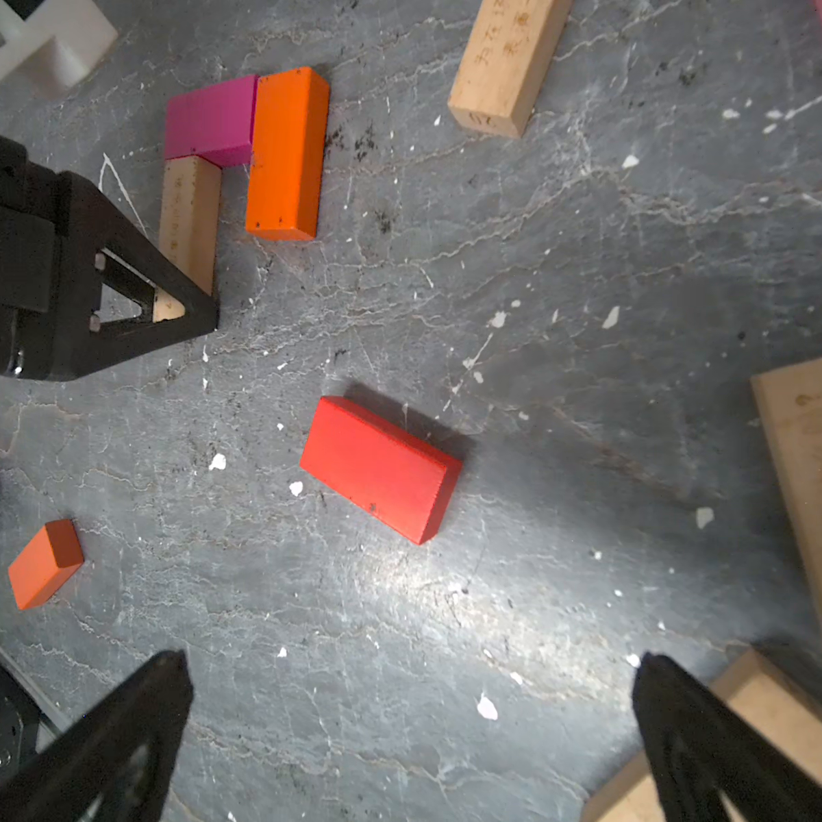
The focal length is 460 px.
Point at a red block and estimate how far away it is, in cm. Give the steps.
Pixel: (380, 466)
Edges: (310, 431), (446, 507)
Span in the image = √((446 − 310)² + (507 − 431)²) = 156 px
True span ≈ 6.2 cm
Distance from the camera = focal length × true span / span in the image = 460 × 6.2 / 156 = 18.3 cm
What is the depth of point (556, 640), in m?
0.157
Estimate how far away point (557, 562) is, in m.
0.156
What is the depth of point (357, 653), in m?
0.195
